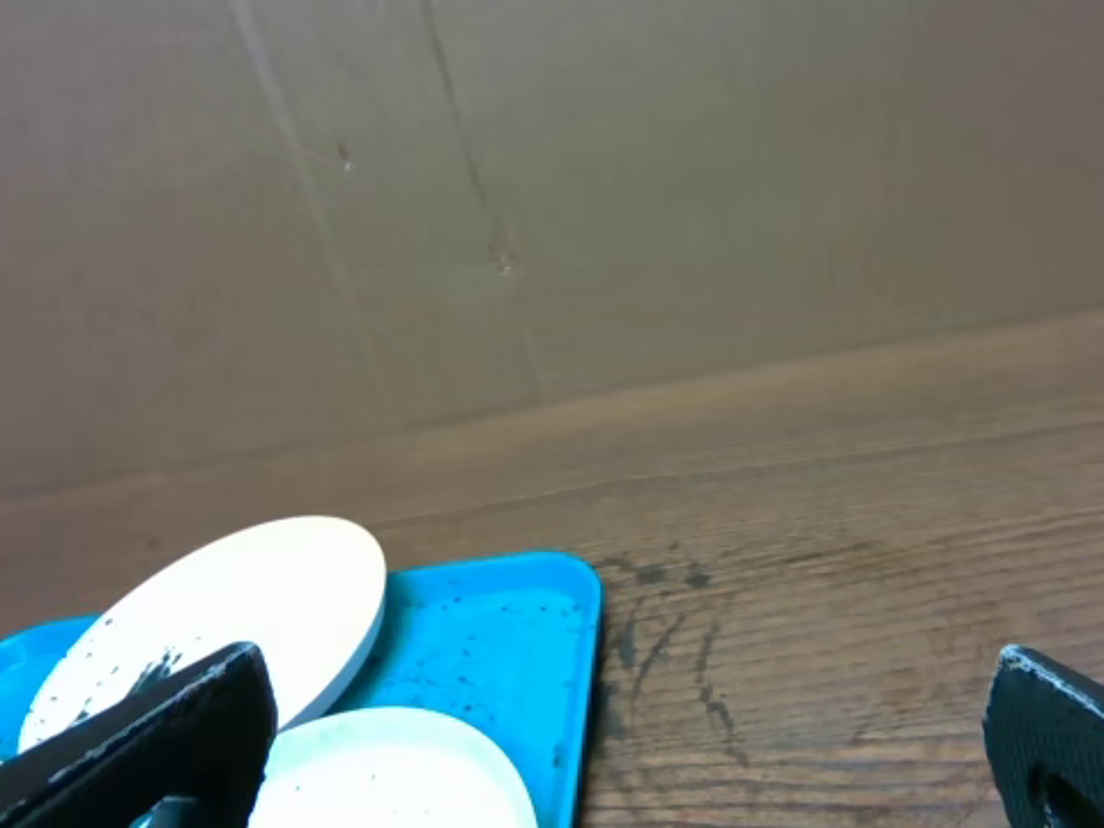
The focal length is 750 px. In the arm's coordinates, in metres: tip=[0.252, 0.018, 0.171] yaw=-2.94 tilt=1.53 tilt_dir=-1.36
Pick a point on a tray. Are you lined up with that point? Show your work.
Tray: pixel (493, 645)
Spot straight below the gripper: below the image
Offset right in the image ≈ -0.113 m
Offset up in the image ≈ 0.216 m
Image right, in the arm's axes = (cos(yaw), sin(yaw)) = (cos(-2.94), sin(-2.94)) = (-0.980, -0.200)
Image up, in the arm's axes = (-sin(yaw), cos(yaw)) = (0.200, -0.980)
Move = offset right × image right + offset up × image up = -0.113 × (-0.980, -0.200) + 0.216 × (0.200, -0.980) = (0.154, -0.189) m
Target = tip + move = (0.252, 0.018) + (0.154, -0.189) = (0.406, -0.171) m
Length of the move = √(0.154² + (-0.189)²) = 0.244 m
Lined up (within 0.02 m)? 0.244 ≥ 0.02, so no
